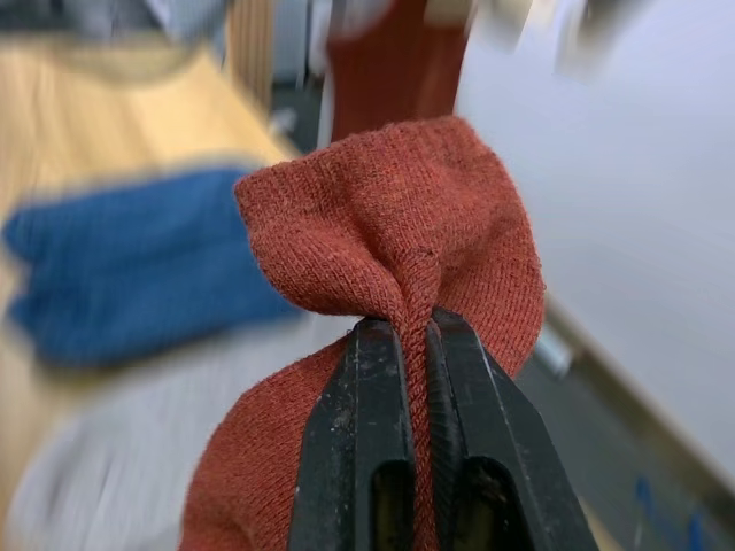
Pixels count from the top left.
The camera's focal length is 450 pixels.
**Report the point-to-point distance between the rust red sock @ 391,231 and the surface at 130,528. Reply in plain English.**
Approximately 174 millimetres.

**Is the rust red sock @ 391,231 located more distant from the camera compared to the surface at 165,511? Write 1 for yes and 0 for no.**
0

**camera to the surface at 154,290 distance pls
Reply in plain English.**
I'd say 254 millimetres.

